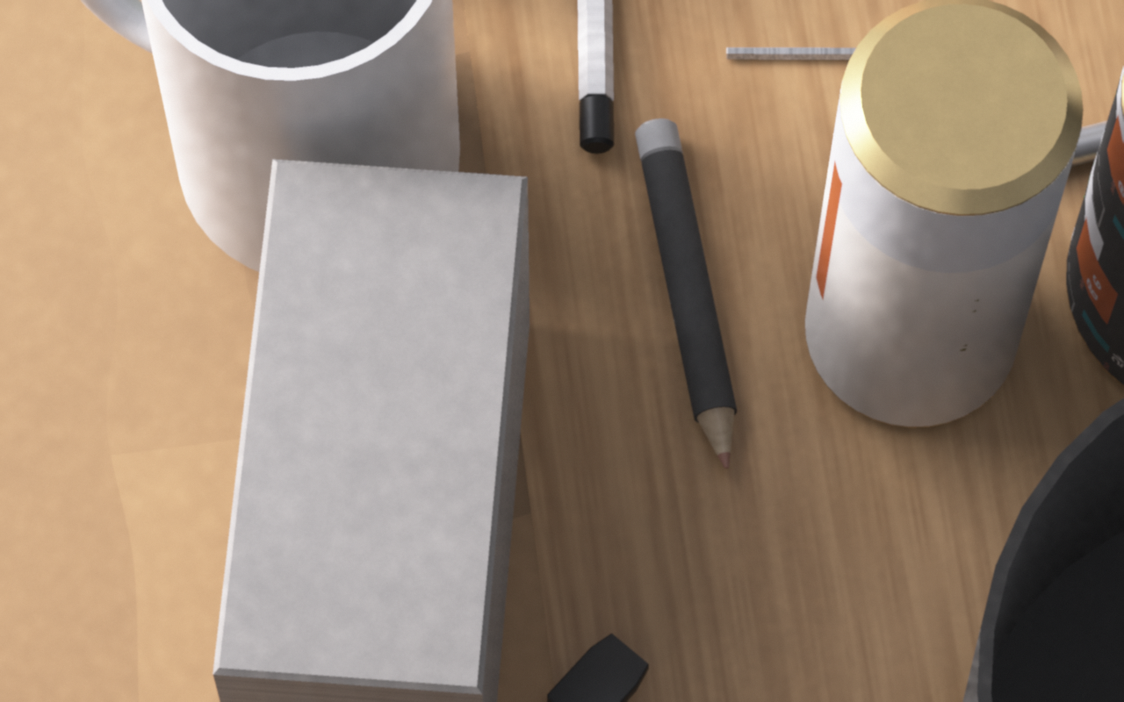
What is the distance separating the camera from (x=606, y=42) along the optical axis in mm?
979

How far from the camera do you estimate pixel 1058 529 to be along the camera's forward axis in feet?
2.90

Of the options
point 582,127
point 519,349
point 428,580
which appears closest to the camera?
point 428,580

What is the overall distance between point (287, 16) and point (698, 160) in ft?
0.36

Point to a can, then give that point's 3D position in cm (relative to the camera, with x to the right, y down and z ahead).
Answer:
(939, 208), at (8.1, -3.1, 82.6)

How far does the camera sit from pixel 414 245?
34.20 inches

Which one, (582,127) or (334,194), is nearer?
(334,194)

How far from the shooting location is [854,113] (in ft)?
2.73

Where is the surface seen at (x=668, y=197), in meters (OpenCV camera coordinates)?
(0.027, -0.038, 0.959)

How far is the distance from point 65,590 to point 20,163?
116mm

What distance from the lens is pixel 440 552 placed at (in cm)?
84.0

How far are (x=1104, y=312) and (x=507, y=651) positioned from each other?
0.17m

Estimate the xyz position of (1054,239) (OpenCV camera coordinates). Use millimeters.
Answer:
(124, -28, 966)

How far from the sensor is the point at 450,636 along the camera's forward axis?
2.732ft

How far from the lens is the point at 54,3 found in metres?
0.99

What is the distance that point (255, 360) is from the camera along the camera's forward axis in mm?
858

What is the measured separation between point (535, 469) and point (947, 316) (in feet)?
0.40

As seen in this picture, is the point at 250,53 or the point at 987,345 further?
the point at 250,53
